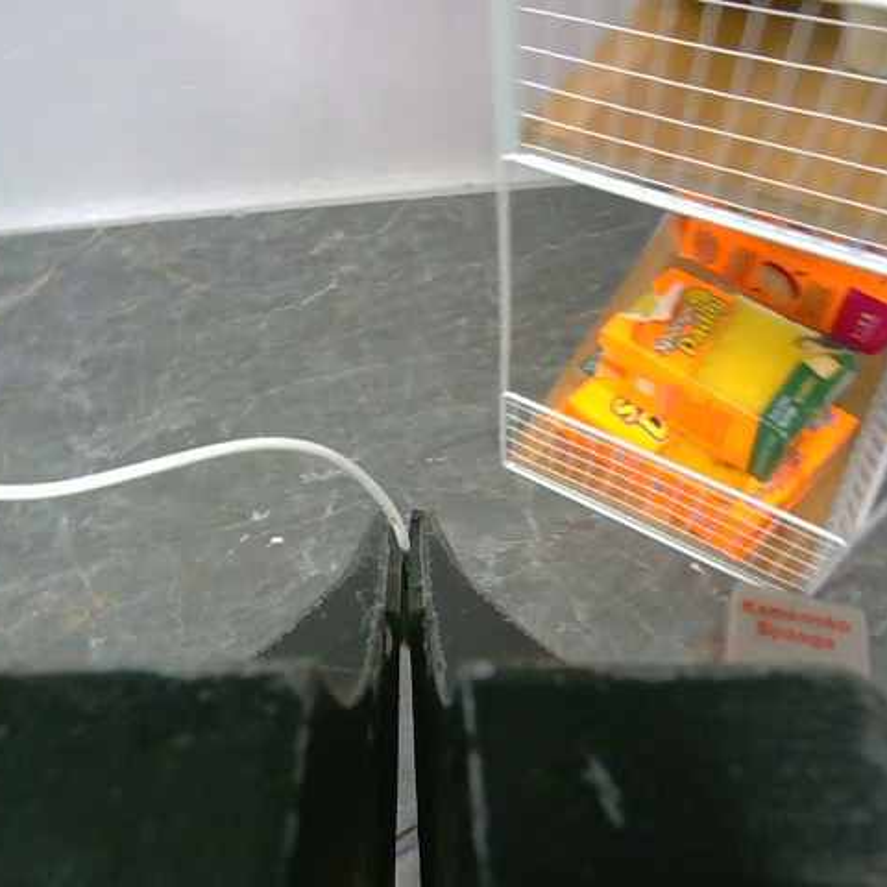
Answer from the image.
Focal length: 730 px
the small box located at (716,364) width estimate - 117 mm
